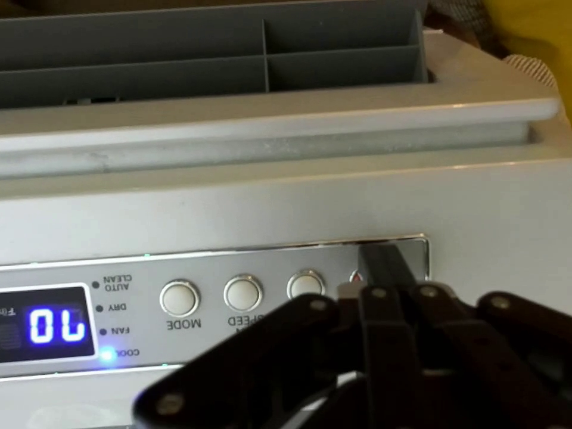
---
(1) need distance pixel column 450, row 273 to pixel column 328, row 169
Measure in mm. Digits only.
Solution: 68
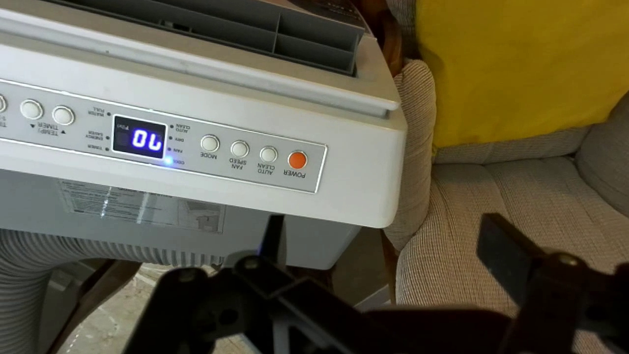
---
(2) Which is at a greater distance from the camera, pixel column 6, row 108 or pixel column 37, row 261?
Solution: pixel column 37, row 261
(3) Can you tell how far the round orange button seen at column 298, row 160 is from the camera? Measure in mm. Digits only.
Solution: 331
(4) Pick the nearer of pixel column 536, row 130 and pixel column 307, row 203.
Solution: pixel column 307, row 203
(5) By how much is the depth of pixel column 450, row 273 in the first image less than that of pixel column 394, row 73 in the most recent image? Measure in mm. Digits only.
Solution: 339
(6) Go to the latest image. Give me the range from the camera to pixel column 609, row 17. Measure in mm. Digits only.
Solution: 528
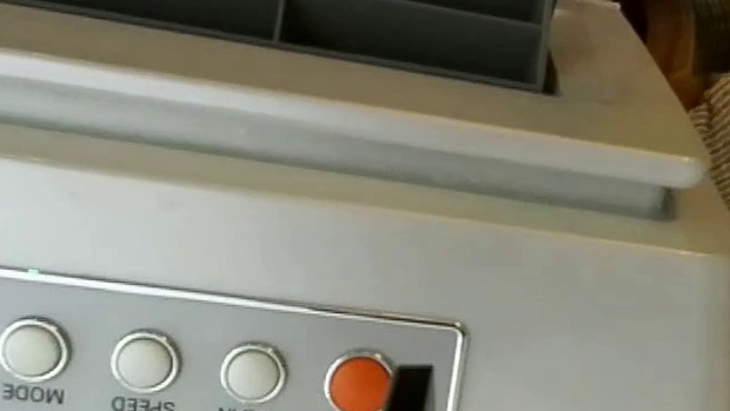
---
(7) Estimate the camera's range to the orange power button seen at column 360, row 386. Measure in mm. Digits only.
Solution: 221
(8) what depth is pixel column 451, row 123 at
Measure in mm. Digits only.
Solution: 221
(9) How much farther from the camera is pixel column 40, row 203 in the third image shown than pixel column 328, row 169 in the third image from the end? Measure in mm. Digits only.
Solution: 44
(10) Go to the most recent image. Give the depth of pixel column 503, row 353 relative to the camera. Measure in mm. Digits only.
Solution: 221
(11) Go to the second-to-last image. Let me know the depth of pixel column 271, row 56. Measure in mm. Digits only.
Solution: 348
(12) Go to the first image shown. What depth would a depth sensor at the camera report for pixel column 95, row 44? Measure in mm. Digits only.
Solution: 231
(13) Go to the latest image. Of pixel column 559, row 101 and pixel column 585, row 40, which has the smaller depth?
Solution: pixel column 559, row 101
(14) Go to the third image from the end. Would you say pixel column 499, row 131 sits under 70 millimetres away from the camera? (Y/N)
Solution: N
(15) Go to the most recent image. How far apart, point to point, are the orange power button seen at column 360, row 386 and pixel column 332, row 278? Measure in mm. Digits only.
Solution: 29
